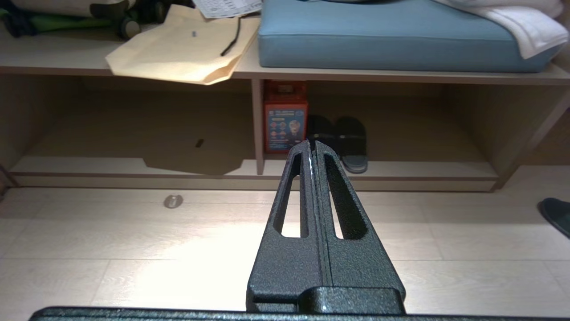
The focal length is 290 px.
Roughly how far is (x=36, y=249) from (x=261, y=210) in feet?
2.069

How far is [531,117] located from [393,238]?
1.736 feet

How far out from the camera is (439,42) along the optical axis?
0.674 metres

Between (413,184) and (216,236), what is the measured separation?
0.654 metres

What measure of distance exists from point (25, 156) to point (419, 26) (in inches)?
49.21

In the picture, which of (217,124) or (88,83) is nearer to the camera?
(217,124)

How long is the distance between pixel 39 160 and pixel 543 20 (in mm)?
1490

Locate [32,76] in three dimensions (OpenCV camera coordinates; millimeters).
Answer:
(-864, -290, 974)

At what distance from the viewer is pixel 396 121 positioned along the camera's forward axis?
3.771 ft

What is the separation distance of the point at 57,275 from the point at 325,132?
0.889 m

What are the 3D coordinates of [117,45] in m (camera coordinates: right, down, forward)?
(-0.448, -0.310, 0.762)

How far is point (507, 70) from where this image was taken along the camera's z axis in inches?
28.19

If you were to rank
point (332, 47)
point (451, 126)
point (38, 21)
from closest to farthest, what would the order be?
point (332, 47) → point (38, 21) → point (451, 126)

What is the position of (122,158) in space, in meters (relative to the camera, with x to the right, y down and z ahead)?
(-0.547, -0.012, 0.960)

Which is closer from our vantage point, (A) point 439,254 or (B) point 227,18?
(A) point 439,254

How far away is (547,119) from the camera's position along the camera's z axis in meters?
0.792

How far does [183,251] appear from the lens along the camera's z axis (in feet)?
2.646

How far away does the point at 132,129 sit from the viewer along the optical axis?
3.486ft

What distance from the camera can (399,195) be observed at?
3.213 ft

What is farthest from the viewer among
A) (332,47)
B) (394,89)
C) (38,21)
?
(394,89)

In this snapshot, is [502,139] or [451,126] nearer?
[502,139]

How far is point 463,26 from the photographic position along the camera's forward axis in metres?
0.689

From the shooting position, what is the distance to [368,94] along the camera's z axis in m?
1.272
